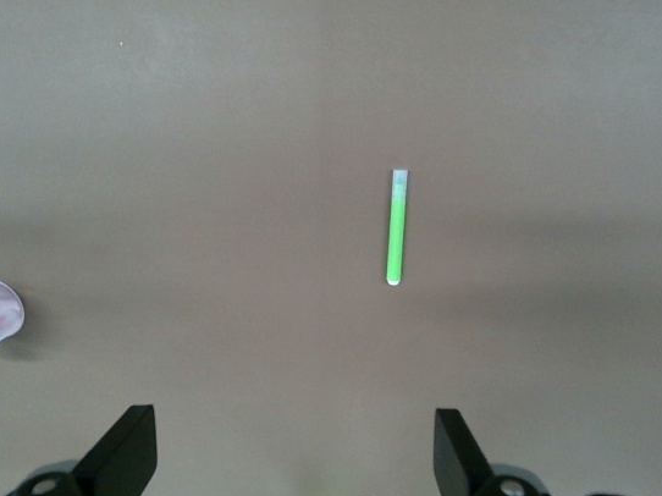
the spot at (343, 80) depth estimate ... 19.6 inches
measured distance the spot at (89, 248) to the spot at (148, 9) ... 11.1 inches
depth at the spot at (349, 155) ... 20.4 inches
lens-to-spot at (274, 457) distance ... 25.1 inches
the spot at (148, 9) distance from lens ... 19.4 inches
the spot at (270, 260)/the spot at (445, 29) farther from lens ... the spot at (270, 260)
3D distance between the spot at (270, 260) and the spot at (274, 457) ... 11.0 inches
